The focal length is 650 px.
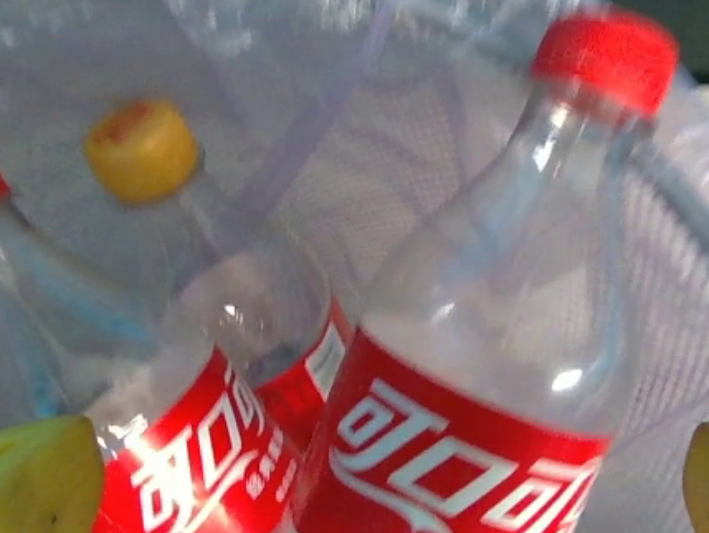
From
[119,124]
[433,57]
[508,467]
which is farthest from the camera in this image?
[119,124]

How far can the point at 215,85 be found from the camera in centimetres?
18.5

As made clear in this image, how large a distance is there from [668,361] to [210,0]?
0.149m

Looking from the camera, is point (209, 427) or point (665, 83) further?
point (209, 427)

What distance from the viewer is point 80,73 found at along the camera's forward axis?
0.172 meters

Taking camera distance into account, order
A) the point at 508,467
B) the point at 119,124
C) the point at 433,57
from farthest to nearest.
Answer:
1. the point at 119,124
2. the point at 433,57
3. the point at 508,467

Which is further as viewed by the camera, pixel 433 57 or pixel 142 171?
pixel 142 171

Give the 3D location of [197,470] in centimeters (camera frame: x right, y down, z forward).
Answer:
(-3.8, 5.0, 16.3)

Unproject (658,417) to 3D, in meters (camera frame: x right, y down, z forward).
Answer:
(0.081, 0.040, 0.171)

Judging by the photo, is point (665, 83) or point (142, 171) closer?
point (665, 83)

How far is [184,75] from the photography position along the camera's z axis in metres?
0.181

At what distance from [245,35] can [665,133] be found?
110 millimetres

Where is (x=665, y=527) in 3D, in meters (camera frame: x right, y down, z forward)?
(0.085, 0.071, 0.177)

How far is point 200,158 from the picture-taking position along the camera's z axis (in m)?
0.206

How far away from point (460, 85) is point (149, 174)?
93 millimetres

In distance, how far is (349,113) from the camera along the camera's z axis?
0.188 metres

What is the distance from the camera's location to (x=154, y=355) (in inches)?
6.63

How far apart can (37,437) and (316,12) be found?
0.120 meters

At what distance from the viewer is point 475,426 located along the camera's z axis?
0.121m

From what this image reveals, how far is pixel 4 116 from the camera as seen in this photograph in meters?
0.173

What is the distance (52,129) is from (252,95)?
5.8 cm

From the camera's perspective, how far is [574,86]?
131 millimetres
